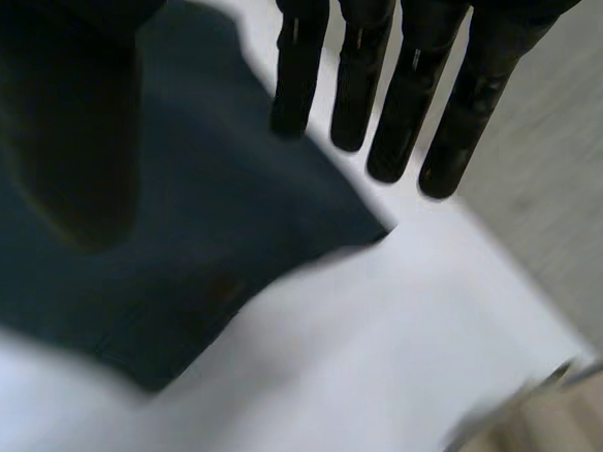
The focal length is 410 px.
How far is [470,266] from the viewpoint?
1.805 feet

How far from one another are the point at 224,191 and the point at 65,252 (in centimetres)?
15.0

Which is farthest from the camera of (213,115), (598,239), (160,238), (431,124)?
(431,124)

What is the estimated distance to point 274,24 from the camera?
2.505ft

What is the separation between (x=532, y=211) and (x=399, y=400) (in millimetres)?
433

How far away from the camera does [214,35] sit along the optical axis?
22.85 inches

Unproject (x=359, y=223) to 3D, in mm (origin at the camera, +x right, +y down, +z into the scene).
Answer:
(66, -3, 462)

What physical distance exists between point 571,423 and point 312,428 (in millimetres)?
155

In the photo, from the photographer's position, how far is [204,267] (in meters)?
0.304

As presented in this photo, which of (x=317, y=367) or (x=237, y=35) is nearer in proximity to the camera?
(x=317, y=367)

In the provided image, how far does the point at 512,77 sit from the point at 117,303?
2.035 ft

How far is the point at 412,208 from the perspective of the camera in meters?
0.565

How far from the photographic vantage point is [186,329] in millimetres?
264

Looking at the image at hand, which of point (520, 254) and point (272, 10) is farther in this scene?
point (272, 10)

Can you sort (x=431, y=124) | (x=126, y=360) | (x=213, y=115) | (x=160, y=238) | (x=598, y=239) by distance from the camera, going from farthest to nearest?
1. (x=431, y=124)
2. (x=598, y=239)
3. (x=213, y=115)
4. (x=160, y=238)
5. (x=126, y=360)

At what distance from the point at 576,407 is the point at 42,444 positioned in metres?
0.301

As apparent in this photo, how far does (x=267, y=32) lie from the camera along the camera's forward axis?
0.710m

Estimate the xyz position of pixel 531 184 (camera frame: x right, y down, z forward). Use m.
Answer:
(0.346, -0.063, 0.612)

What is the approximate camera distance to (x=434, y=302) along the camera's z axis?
441mm

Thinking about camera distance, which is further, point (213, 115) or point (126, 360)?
point (213, 115)

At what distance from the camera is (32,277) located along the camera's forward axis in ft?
0.762

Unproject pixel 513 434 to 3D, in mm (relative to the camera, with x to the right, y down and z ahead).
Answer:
(135, 133, 258)

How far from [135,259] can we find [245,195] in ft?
0.440
